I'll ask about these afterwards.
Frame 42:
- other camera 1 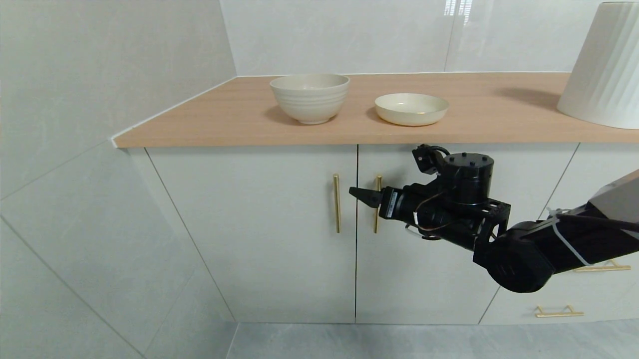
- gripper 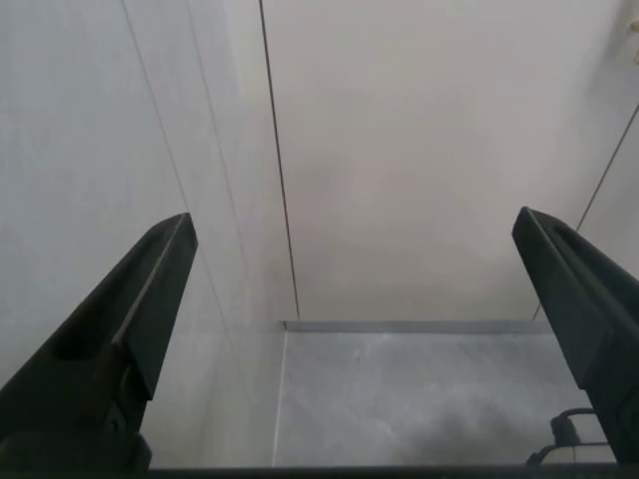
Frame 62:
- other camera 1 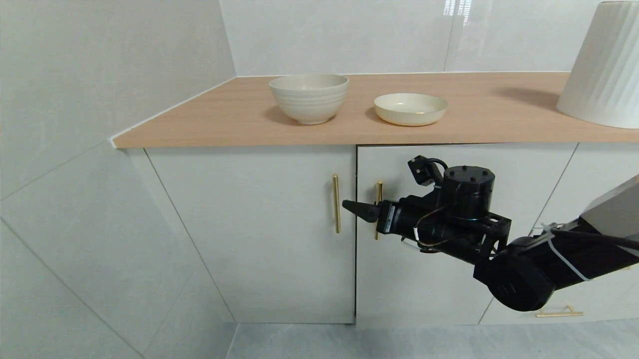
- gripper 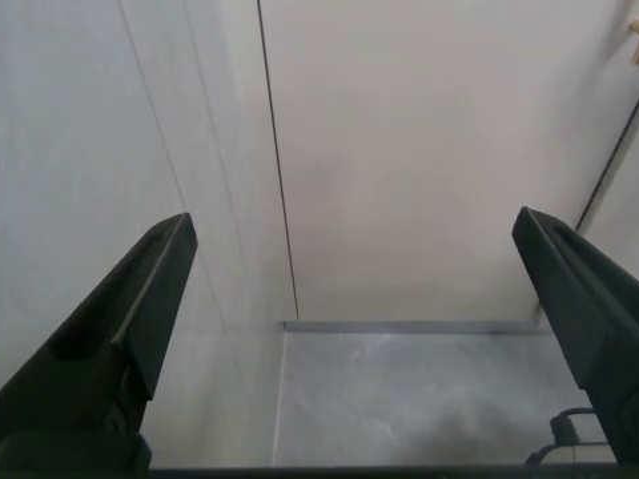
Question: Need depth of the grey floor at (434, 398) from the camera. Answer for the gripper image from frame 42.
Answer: About 73.0 cm.

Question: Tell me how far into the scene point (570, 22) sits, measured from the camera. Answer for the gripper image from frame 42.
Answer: About 49.2 cm.

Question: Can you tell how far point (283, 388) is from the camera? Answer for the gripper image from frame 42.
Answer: 75.5 cm or so.

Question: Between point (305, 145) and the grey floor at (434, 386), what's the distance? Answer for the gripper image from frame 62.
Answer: Estimated: 46.2 cm.

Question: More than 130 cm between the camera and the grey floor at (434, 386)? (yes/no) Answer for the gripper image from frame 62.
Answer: No

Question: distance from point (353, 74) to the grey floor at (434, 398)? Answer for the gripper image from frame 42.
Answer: It comes to 53.3 cm.

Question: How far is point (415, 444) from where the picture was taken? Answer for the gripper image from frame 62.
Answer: Somewhere near 68.4 cm.

